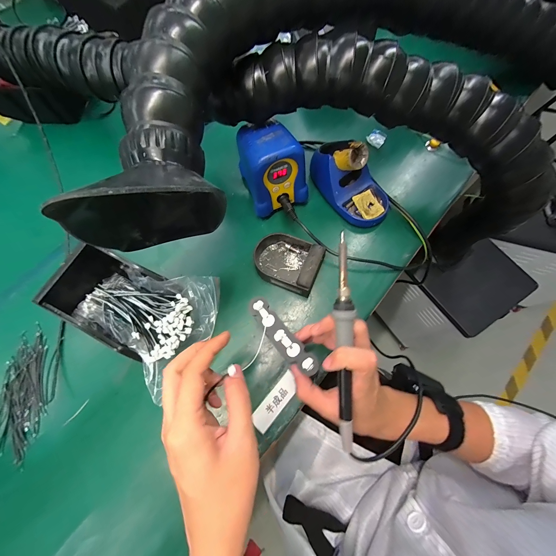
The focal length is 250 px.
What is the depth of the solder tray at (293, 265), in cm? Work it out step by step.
Edge pixels: (255, 248), (318, 273)
True span: about 10.3 cm
Span in the image = sqrt((318 - 255)^2 + (273 - 248)^2) = 68 px
Distance from the camera = focal length * true span / span in the image = 250 * 10.3 / 68 = 37.9 cm
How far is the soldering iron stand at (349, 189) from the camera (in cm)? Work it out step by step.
Edge pixels: (330, 142), (366, 228)
True span: about 15.0 cm
Span in the image = sqrt((366 - 330)^2 + (228 - 142)^2) = 93 px
Distance from the camera = focal length * true span / span in the image = 250 * 15.0 / 93 = 40.3 cm
